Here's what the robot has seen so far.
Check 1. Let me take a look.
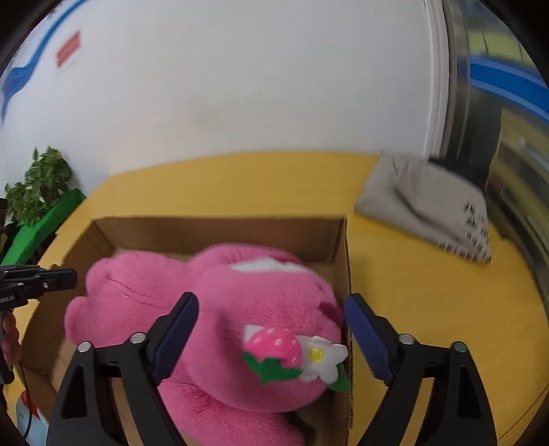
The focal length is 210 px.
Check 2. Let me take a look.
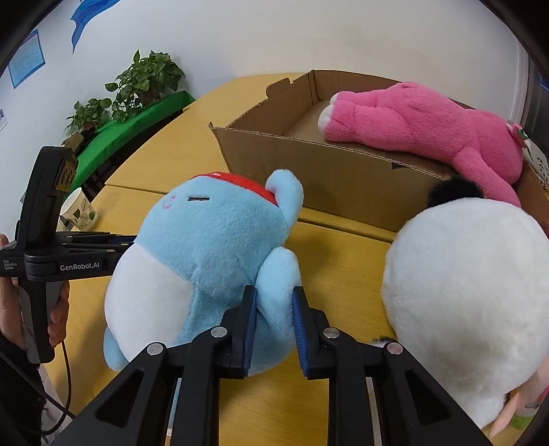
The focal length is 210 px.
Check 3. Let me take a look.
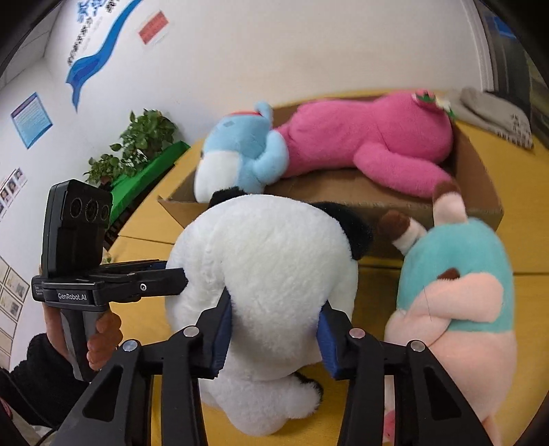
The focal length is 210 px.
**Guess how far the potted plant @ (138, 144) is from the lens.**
Around 92.5 centimeters.

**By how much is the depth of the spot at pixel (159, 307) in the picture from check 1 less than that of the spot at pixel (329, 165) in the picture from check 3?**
11.3 centimeters.

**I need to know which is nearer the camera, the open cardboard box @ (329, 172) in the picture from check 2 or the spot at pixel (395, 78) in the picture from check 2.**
The open cardboard box @ (329, 172) in the picture from check 2.

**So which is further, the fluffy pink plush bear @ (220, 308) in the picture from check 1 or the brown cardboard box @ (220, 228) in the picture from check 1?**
The brown cardboard box.

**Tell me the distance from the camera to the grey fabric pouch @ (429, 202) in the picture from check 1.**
Around 30.2 centimeters.

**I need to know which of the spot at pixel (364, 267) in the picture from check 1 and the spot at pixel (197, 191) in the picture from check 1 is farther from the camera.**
The spot at pixel (197, 191) in the picture from check 1.

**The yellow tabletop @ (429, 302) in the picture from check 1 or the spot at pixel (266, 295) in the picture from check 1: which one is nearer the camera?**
The spot at pixel (266, 295) in the picture from check 1.

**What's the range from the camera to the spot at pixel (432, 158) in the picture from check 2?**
Around 21.7 centimeters.

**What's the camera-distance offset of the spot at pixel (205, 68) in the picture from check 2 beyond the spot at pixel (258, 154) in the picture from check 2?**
Around 57.3 centimeters.

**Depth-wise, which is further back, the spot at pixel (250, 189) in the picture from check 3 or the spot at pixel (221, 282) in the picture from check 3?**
The spot at pixel (250, 189) in the picture from check 3.

